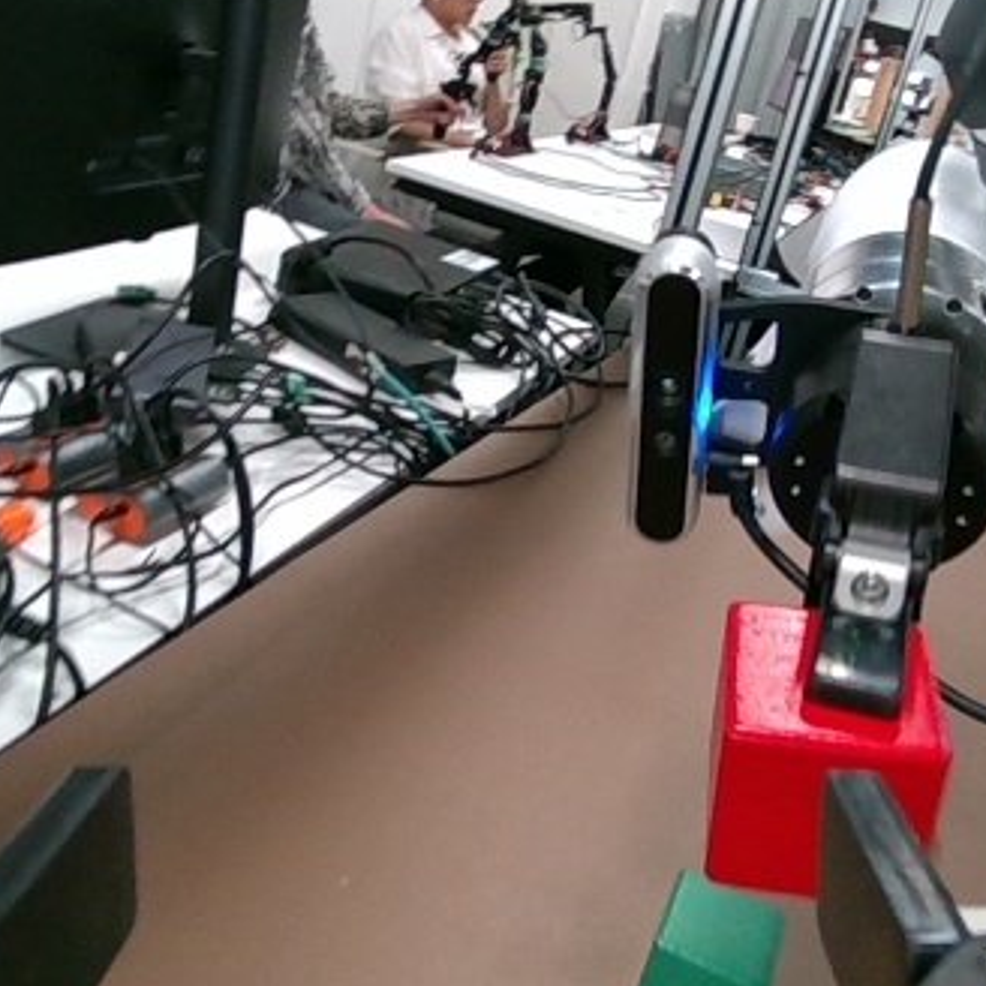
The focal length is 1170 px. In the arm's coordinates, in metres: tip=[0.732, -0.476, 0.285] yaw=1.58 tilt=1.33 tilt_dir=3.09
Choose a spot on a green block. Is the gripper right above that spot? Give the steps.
Green block: at (704, 969)
Spot straight below the gripper: below the picture
Gap right in the picture ≈ 0.131 m
Gap up in the picture ≈ 0.225 m
Picture right, in the arm's axes = (cos(yaw), sin(yaw)) = (cos(1.58), sin(1.58)) = (-0.009, 1.000)
Picture up, in the arm's axes = (-sin(yaw), cos(yaw)) = (-1.000, -0.009)
Move = gap right · picture right + gap up · picture up = 0.131 · (-0.009, 1.000) + 0.225 · (-1.000, -0.009) = (-0.226, 0.129) m
Goal = tip + move = (0.732, -0.476) + (-0.226, 0.129) = (0.506, -0.347) m
Length of the move = √((-0.226)² + 0.129²) = 0.260 m
Lined up (within 0.02 m)? 0.260 ≥ 0.02, so no
